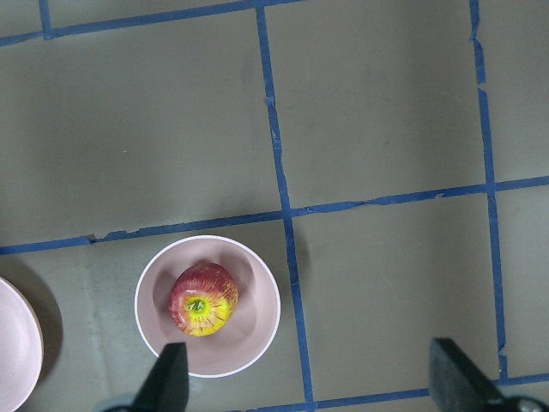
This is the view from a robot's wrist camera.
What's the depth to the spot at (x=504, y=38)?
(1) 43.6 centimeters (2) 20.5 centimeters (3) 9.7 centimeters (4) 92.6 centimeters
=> 1
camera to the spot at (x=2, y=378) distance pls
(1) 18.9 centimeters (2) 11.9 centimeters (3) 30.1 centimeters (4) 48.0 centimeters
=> 4
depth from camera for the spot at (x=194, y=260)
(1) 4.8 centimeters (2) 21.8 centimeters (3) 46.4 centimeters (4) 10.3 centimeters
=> 3
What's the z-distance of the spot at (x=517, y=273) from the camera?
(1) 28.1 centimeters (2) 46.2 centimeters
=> 2
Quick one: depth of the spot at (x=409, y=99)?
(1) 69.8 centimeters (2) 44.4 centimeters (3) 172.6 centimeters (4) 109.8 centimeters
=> 2
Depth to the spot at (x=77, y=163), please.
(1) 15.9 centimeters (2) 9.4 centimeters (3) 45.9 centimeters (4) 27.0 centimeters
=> 3
